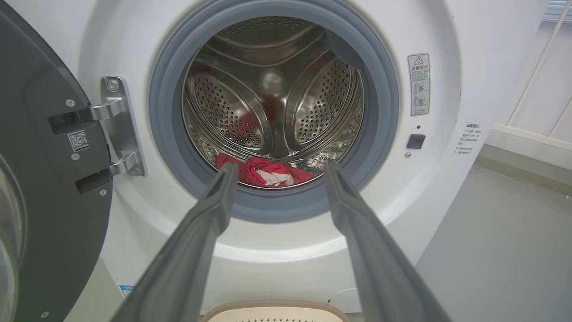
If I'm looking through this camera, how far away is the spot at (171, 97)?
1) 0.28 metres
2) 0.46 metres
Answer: 1
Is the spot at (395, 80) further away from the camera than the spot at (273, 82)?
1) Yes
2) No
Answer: 2
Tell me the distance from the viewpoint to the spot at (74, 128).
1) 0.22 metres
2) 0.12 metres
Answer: 1
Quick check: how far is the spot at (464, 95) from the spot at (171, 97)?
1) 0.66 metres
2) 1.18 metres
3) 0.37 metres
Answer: 3
